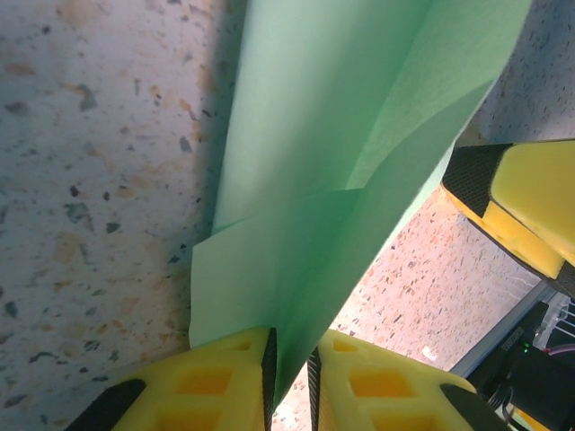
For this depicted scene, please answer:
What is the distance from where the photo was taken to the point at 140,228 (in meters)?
0.063

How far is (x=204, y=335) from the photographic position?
0.264ft

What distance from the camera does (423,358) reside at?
0.664 ft

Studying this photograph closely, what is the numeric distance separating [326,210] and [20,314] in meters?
0.063

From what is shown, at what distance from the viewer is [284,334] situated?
0.090m

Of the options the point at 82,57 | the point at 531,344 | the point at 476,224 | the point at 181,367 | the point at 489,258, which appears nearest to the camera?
the point at 82,57

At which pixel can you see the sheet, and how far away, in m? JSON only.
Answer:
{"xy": [360, 135], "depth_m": 0.088}

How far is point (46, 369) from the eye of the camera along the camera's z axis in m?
0.061

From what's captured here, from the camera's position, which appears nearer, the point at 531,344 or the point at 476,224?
the point at 476,224

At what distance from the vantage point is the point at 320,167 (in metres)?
0.084

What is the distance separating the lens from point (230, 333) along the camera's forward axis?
0.084 m

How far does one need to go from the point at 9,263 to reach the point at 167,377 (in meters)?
0.033

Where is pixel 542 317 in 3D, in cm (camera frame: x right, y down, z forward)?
(29.3, 11.8, 39.8)

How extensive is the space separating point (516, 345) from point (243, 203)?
1.264 feet

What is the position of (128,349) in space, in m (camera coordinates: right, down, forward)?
(-0.032, 0.028, 0.071)

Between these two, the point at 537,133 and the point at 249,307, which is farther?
the point at 537,133

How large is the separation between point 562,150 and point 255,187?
0.237ft

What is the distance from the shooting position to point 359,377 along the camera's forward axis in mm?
68
